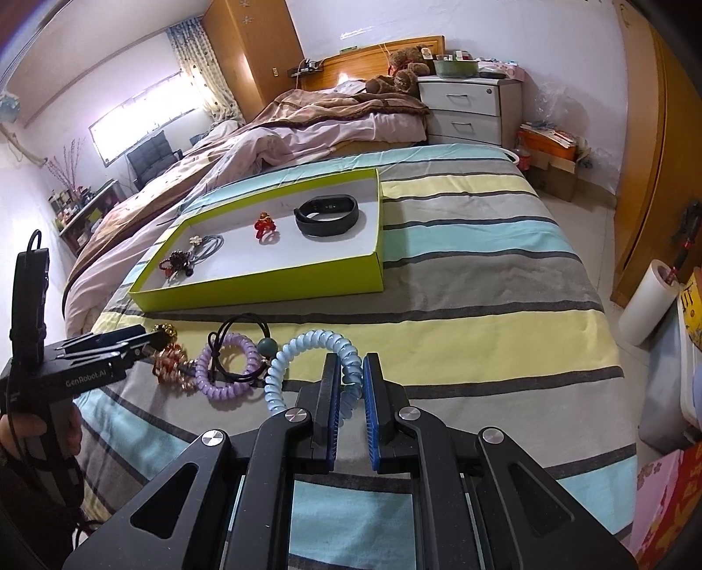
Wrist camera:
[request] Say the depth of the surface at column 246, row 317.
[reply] It's about 20.3 cm away.
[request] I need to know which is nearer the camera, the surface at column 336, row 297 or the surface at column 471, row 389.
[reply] The surface at column 471, row 389 is the nearer one.
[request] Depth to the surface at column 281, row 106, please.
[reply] The depth is 168.3 cm.
